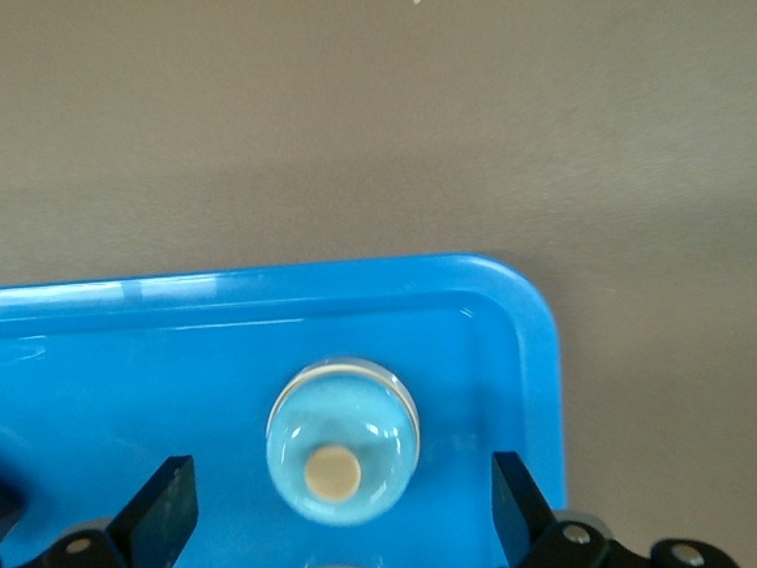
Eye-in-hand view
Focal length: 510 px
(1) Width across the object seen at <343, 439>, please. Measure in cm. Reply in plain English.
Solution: I'd say 5.7 cm.
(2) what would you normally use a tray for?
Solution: it's for holding or carrying things, like food and drinks.
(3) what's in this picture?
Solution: a shiny blue tray on a brownish surface, with a round pale blue object with a beige dot sitting on it between two black gripper fingers.
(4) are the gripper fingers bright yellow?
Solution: no, they're black
